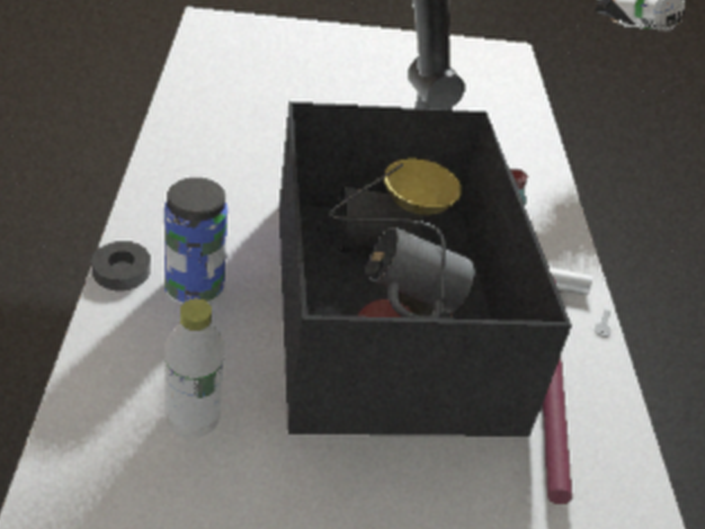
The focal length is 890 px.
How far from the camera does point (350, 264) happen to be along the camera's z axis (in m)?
1.145

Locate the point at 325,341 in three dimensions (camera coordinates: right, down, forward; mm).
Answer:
(-26, 71, 854)

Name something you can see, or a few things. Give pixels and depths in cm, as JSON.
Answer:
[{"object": "cup", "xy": [370, 230], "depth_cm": 111.3}, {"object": "jar", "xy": [652, 7], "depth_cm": 130.9}, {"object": "bowl", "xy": [422, 185], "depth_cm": 115.3}]

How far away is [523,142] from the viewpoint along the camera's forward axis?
141.3 cm

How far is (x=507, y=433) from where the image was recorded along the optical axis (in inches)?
38.41

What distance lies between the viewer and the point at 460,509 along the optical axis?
2.973 feet

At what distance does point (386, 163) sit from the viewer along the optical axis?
3.883ft

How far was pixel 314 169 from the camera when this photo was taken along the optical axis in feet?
3.871

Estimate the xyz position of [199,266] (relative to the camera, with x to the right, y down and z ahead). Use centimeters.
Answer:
(-17.5, 0.1, 101.1)

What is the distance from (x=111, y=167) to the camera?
2.221 meters

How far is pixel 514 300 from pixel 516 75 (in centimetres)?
68.2

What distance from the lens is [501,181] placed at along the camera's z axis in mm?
1072

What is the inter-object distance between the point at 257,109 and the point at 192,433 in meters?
0.633

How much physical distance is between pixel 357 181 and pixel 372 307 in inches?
10.44
